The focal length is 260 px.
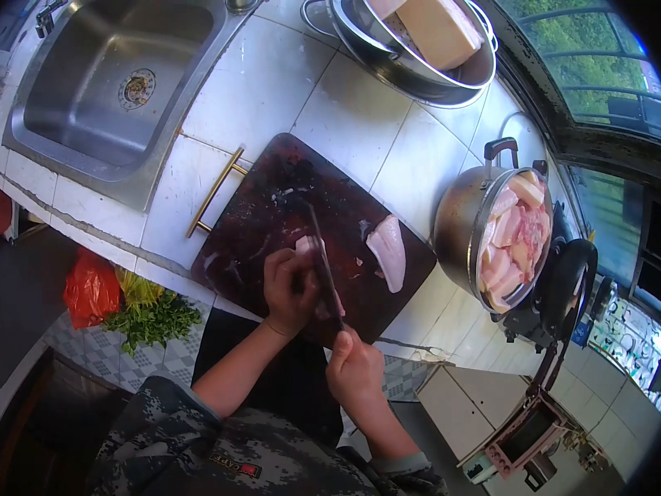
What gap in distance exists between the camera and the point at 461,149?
418mm

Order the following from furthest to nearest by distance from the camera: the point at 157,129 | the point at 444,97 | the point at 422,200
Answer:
the point at 422,200, the point at 444,97, the point at 157,129

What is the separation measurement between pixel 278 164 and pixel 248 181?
46 mm

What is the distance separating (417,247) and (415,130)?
20.7cm

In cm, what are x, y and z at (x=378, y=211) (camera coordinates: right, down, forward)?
(7.4, -5.5, 38.6)

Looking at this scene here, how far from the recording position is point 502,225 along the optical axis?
33.0 centimetres

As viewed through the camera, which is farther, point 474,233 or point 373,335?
point 373,335

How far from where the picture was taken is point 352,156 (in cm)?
37.2

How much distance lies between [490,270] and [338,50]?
415 mm

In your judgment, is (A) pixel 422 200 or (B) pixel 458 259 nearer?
(B) pixel 458 259

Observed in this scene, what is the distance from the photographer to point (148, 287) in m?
0.892

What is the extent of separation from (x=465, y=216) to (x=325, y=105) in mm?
264

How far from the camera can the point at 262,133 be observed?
33.1 centimetres

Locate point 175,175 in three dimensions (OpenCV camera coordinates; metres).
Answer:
(-0.225, -0.108, 0.313)

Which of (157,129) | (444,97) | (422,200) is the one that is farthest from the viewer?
(422,200)

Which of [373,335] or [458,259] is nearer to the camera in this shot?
[458,259]

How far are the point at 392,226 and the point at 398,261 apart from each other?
2.17 inches

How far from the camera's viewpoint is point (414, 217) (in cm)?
42.9

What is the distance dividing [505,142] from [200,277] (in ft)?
1.690

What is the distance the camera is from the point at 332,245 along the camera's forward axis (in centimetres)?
38.4

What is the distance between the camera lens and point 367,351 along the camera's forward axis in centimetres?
28.4

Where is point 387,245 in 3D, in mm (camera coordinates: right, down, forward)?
(87, -4, 382)

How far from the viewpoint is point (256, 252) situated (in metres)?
0.356
